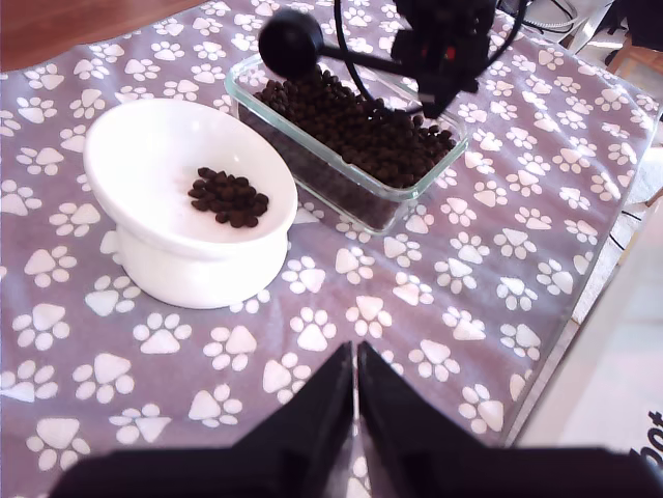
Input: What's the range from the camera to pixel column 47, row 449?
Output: I'd say 25.3 centimeters.
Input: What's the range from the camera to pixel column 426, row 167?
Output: I'd say 36.5 centimeters.
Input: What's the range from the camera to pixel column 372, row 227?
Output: I'd say 38.4 centimeters.
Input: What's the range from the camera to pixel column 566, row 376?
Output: I'd say 32.9 centimeters.
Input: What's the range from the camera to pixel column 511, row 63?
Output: I'd say 58.1 centimeters.
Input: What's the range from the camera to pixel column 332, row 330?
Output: I'd say 32.7 centimeters.
